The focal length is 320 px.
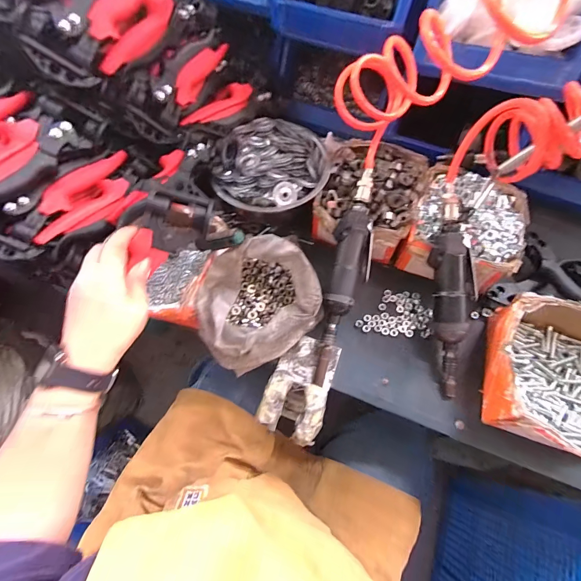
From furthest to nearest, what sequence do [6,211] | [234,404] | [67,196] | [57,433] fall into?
[234,404] > [67,196] > [6,211] > [57,433]

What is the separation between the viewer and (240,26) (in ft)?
1.96

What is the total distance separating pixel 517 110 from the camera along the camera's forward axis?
349 mm

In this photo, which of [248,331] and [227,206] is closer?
[248,331]

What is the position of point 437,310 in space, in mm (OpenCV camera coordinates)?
(190, 26, 409)

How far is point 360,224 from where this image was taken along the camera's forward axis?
42.3cm

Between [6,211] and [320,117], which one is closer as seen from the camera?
[6,211]

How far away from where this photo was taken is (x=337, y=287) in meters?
0.42

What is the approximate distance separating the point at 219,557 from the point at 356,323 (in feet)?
0.99

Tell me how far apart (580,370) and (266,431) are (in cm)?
44.1

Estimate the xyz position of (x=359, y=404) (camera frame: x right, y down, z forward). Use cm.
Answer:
(12.3, 20.5, 56.7)

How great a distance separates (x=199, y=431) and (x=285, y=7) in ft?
2.01

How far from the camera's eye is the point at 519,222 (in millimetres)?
432

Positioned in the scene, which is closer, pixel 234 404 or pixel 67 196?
pixel 67 196

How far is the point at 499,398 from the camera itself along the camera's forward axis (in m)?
0.36

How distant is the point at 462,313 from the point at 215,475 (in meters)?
0.39

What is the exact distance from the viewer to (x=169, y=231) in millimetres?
385

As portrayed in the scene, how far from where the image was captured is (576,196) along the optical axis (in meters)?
0.49

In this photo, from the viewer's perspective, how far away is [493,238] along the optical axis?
1.380 ft

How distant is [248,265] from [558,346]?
0.43 m

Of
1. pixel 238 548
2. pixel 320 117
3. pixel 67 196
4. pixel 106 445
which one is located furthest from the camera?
pixel 106 445

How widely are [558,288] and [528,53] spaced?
1.024 ft

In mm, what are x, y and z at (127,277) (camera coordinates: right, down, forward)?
(-175, -14, 343)
